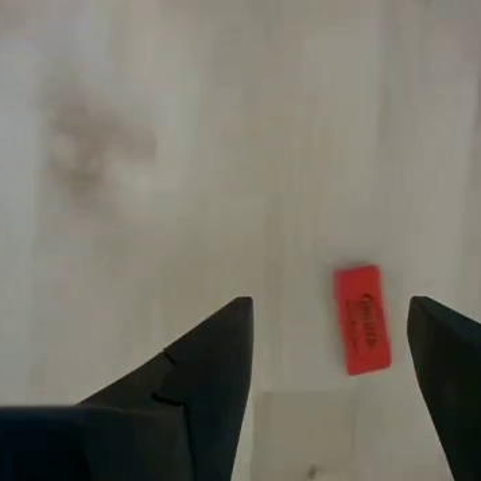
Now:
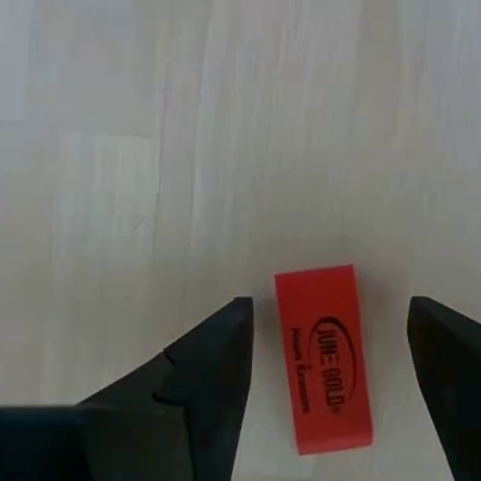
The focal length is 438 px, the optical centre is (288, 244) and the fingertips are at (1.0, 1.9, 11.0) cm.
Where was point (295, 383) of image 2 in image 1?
[348, 332]
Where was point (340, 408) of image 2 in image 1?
[373, 346]
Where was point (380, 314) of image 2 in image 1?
[393, 291]
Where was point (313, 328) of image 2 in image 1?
[357, 299]
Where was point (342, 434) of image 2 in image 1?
[375, 361]
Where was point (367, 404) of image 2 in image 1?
[388, 344]
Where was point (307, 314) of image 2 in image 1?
[354, 292]
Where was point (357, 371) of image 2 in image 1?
[382, 324]
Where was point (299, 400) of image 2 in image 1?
[350, 342]
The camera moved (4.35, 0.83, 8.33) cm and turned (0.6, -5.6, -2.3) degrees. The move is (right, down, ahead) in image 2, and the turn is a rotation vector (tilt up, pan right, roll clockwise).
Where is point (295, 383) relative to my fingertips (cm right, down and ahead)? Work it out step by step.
Match in image 1: (348, 332)
Lens distortion: small
With the camera's turn undone = (348, 332) rotated by (-0.6, 5.6, 2.3) degrees = (389, 342)
Disparity in x = 389 - 295 = 94 px
Pixels from centre = 389 - 288 = 101 px
Depth = (focal length * move right - pixels from centre * move ahead) / disparity = (438 * 4.35 - 101 * 8.33) / 94 = (1905.3 - 841.33) / 94 = 1063.97 / 94 = 11.3 cm
Right of the camera = (x - centre x) * depth / focal length = (295 - 288) * 11.3 / 438 = 0.2 cm
Down from the camera = (y - centre y) * depth / focal length = (383 - 244) * 11.3 / 438 = 3.6 cm
Offset = (right, down, depth) - fingertips = (0.2, 3.6, 11.3) - (1.0, 1.9, 11.0) = (-0.8, 1.7, 0.3) cm
Between the fingers? maybe
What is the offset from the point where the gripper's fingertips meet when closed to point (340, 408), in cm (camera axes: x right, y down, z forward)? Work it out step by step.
Match in image 1: (373, 346)
Lens distortion: small
With the camera's turn undone = (373, 346) rotated by (-0.6, 5.6, 2.3) degrees = (414, 358)
Disparity in x = 414 - 340 = 74 px
Pixels from centre = 414 - 288 = 126 px
Depth = (focal length * move right - pixels from centre * move ahead) / disparity = (438 * 4.35 - 126 * 8.33) / 74 = (1905.3 - 1049.58) / 74 = 855.72 / 74 = 11.6 cm
Right of the camera = (x - centre x) * depth / focal length = (340 - 288) * 11.6 / 438 = 1.4 cm
Down from the camera = (y - centre y) * depth / focal length = (408 - 244) * 11.6 / 438 = 4.3 cm
Offset = (right, down, depth) - fingertips = (1.4, 4.3, 11.6) - (1.0, 1.9, 11.0) = (0.4, 2.4, 0.6) cm
Between the fingers? no
